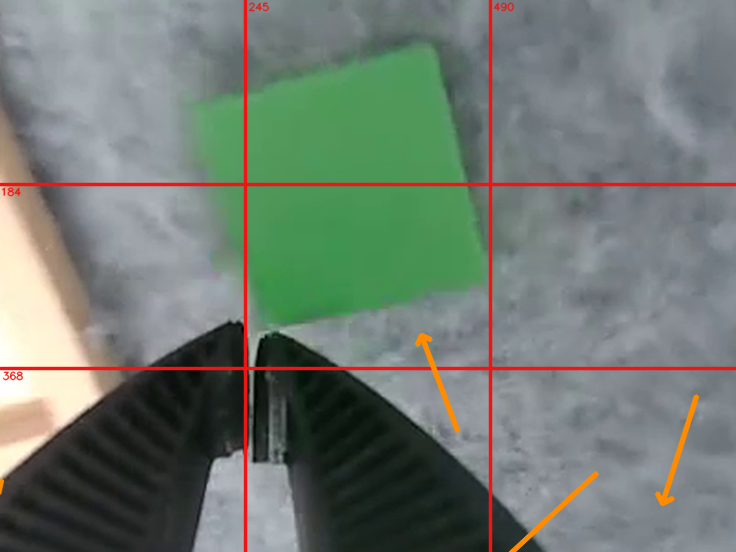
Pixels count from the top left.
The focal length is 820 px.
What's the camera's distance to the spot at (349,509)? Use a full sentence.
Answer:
Relative to the camera, the spot at (349,509) sits at a depth of 95 mm.
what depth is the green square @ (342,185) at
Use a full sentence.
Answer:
Relative to the camera, the green square @ (342,185) sits at a depth of 117 mm.
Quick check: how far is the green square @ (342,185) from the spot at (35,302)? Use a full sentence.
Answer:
Measured point to point, the green square @ (342,185) and the spot at (35,302) are 52 mm apart.
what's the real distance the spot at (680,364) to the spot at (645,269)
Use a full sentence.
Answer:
A straight line from the spot at (680,364) to the spot at (645,269) would be 18 mm long.
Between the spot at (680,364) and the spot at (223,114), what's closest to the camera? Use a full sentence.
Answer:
Between the spot at (680,364) and the spot at (223,114), the one closer to the camera is the spot at (223,114).
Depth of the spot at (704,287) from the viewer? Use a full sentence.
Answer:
The z-distance from the camera to the spot at (704,287) is 134 mm.
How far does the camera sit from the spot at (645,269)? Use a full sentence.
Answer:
As far as I can tell, the spot at (645,269) is 132 mm from the camera.
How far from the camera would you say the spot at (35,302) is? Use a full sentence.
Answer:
The distance from the camera to the spot at (35,302) is 127 mm.
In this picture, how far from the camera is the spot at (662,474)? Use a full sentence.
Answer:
The estimated depth of the spot at (662,474) from the camera is 148 mm.
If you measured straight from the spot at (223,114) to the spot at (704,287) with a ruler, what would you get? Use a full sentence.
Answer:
The distance from the spot at (223,114) to the spot at (704,287) is 79 mm.
